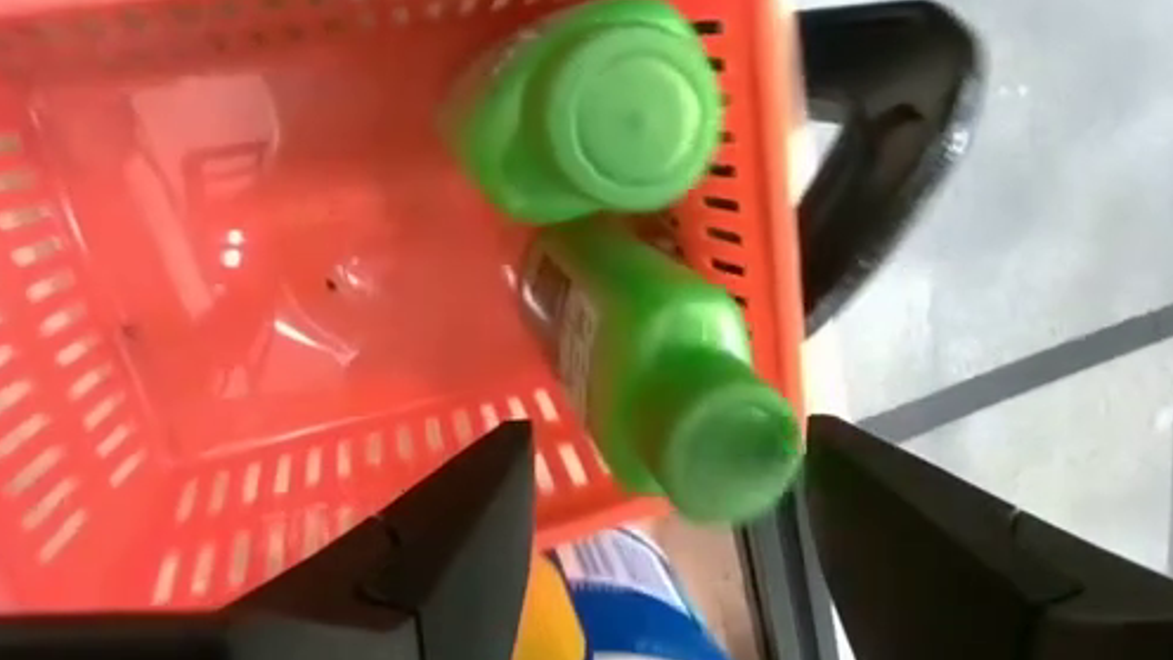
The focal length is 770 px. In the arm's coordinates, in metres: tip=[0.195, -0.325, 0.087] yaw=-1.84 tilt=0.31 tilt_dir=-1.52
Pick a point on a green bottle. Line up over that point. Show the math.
Green bottle: pixel (651, 370)
Spot straight below the gripper: (680, 441)
Offset right in the picture ≈ -0.001 m
Offset up in the picture ≈ 0.008 m
Picture right, in the arm's axes = (cos(yaw), sin(yaw)) = (cos(-1.84), sin(-1.84)) = (-0.266, -0.964)
Picture up, in the arm's axes = (-sin(yaw), cos(yaw)) = (0.964, -0.266)
Move = offset right · picture right + offset up · picture up = -0.001 · (-0.266, -0.964) + 0.008 · (0.964, -0.266) = (0.008, -0.001) m
Goal = tip + move = (0.195, -0.325) + (0.008, -0.001) = (0.203, -0.326) m
Distance to move = √(0.008² + (-0.001)²) = 0.008 m
Lined up before moving (within 0.02 m)? 0.008 < 0.02, so yes
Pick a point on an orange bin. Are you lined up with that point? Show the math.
Orange bin: pixel (98, 263)
Spot straight below the gripper: (680, 441)
Offset right in the picture ≈ -0.097 m
Offset up in the picture ≈ 0.015 m
Picture right, in the arm's axes = (cos(yaw), sin(yaw)) = (cos(-1.84), sin(-1.84)) = (-0.266, -0.964)
Picture up, in the arm's axes = (-sin(yaw), cos(yaw)) = (0.964, -0.266)
Move = offset right · picture right + offset up · picture up = -0.097 · (-0.266, -0.964) + 0.015 · (0.964, -0.266) = (0.040, 0.090) m
Goal = tip + move = (0.195, -0.325) + (0.040, 0.090) = (0.235, -0.235) m
Distance to move = √(0.040² + 0.090²) = 0.098 m
Lined up (within 0.02 m)? 0.098 ≥ 0.02, so no
